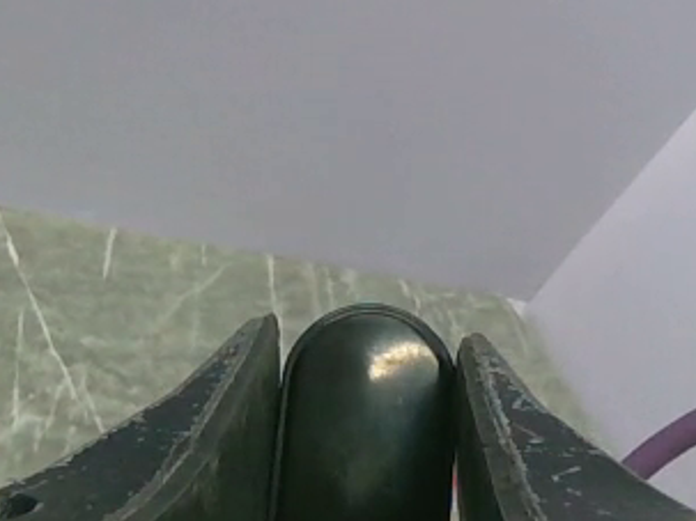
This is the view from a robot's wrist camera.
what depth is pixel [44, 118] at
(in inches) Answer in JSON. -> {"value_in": 25.3}
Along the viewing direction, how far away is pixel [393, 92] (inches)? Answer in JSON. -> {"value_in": 29.4}
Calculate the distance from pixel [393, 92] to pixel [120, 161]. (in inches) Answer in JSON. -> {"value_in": 8.9}
